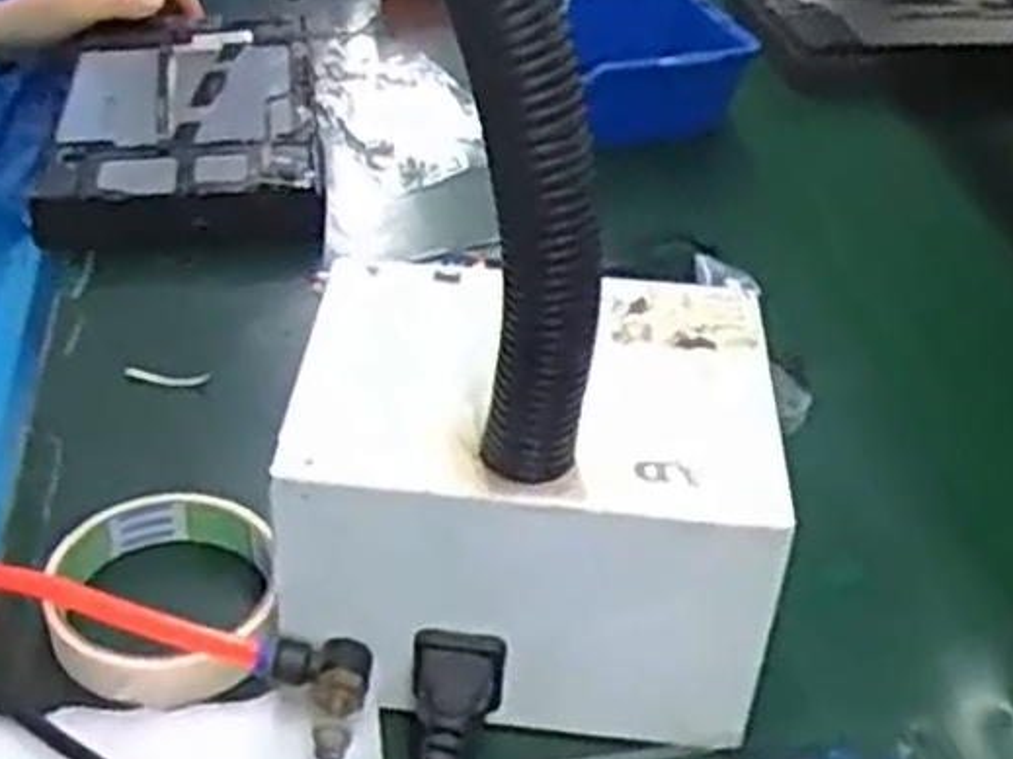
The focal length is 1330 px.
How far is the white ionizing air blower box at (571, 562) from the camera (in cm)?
46.1
